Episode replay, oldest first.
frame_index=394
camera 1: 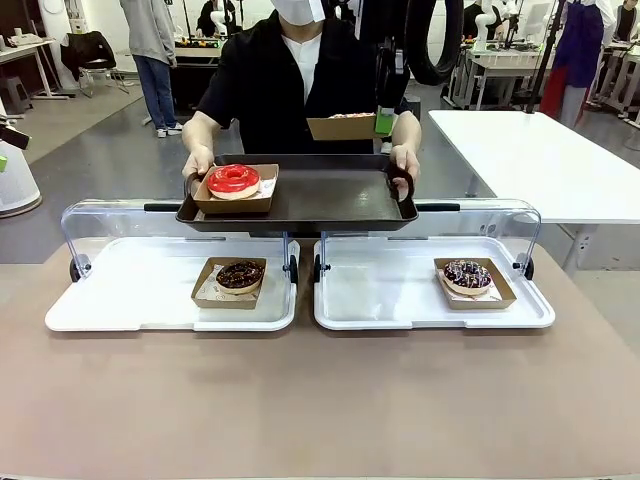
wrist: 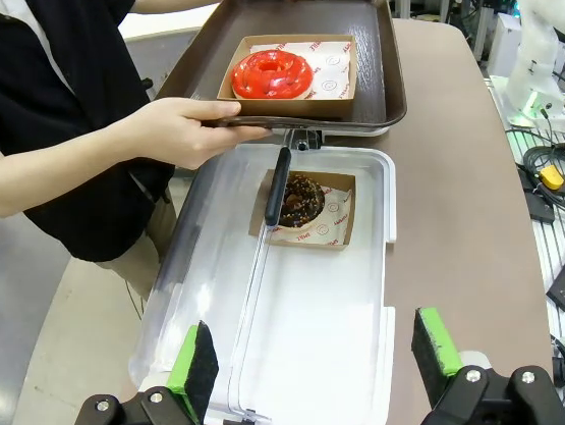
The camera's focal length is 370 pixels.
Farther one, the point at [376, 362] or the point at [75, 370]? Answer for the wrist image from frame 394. the point at [75, 370]
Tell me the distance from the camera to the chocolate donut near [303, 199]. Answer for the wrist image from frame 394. roughly 55 centimetres
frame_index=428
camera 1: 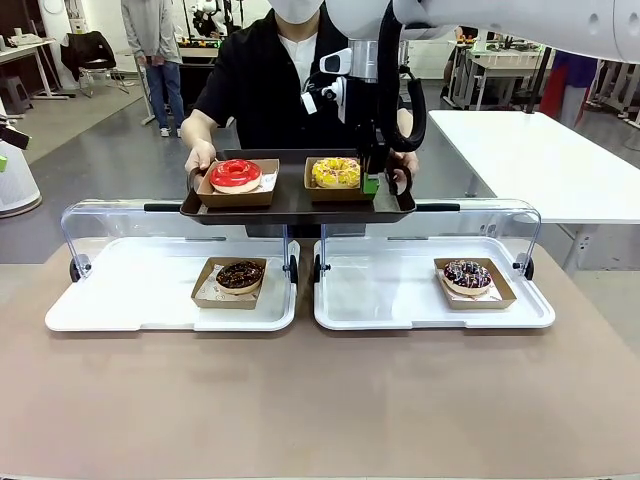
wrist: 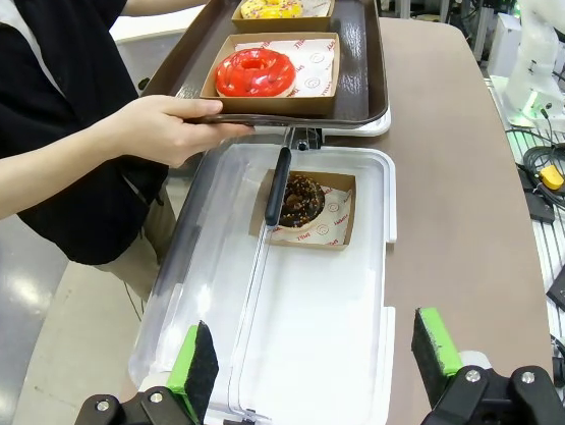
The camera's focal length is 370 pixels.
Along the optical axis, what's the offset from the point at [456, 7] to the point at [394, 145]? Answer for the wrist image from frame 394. roughly -160 centimetres
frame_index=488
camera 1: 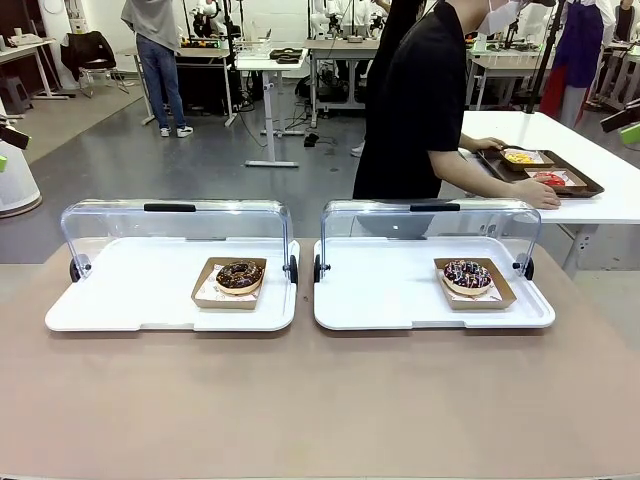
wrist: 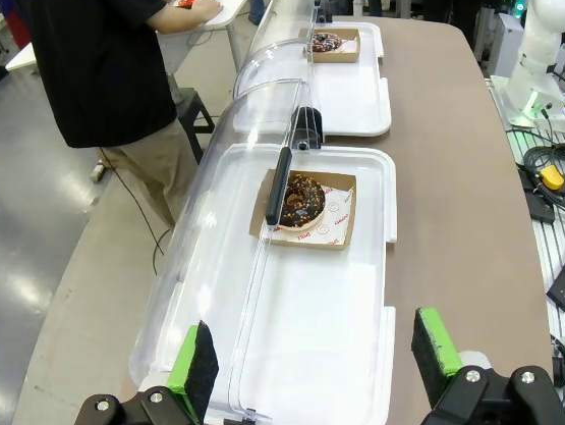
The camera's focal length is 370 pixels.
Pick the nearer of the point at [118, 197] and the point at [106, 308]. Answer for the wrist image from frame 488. the point at [106, 308]
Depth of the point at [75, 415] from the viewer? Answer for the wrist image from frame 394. roughly 119 centimetres
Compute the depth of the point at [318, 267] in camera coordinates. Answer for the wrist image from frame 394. roughly 51 centimetres
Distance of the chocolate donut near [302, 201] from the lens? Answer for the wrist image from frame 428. roughly 55 centimetres
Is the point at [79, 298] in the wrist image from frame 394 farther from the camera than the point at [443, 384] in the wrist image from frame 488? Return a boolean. true
